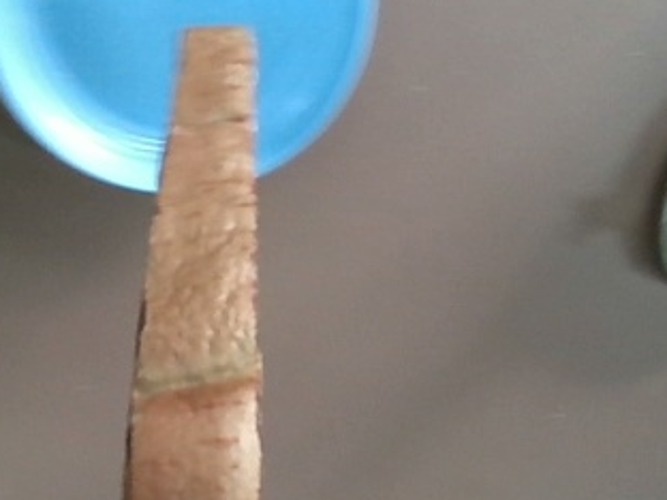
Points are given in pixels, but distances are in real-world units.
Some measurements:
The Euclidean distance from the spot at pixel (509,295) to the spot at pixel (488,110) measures 15.2 centimetres.
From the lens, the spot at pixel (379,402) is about 63.4 centimetres away.
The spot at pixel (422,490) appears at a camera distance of 70.2 centimetres.
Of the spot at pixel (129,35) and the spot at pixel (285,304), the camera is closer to the spot at pixel (129,35).
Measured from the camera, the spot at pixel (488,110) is 53.6 centimetres away.
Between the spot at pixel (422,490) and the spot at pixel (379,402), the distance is 11.7 centimetres.
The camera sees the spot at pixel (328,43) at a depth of 45.9 centimetres.
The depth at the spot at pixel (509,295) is 62.1 centimetres.
